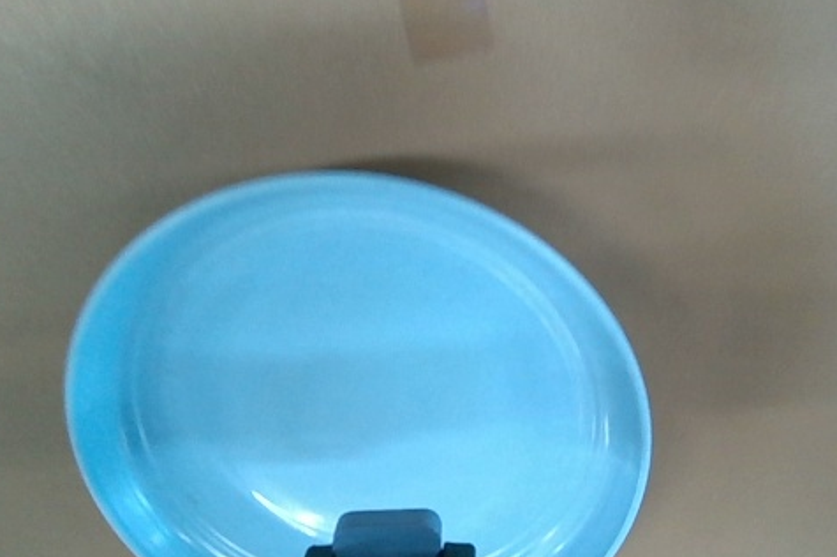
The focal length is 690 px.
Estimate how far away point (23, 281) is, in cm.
24.0
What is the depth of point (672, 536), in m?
0.27
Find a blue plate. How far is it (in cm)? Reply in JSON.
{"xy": [312, 348], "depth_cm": 23.9}
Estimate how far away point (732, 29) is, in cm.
19.0
